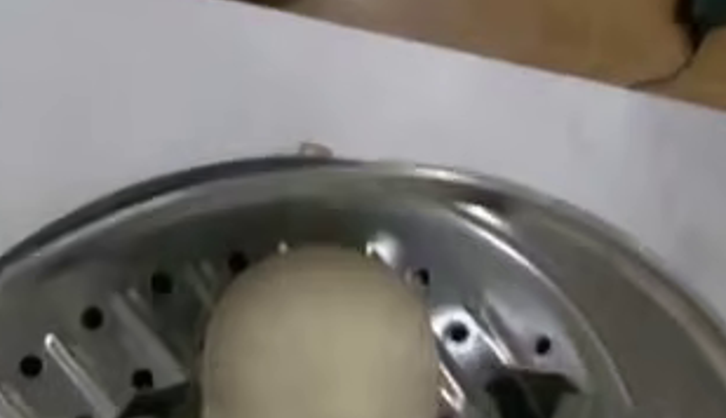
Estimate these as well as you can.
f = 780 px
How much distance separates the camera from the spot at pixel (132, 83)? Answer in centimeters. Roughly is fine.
38 cm
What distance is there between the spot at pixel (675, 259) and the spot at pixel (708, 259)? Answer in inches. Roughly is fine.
1 in
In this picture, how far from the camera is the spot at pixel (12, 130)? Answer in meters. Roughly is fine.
0.36 m
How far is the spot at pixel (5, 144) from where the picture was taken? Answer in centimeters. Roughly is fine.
36 cm
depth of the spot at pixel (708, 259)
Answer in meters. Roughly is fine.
0.49 m
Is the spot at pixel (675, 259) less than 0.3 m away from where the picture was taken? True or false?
false
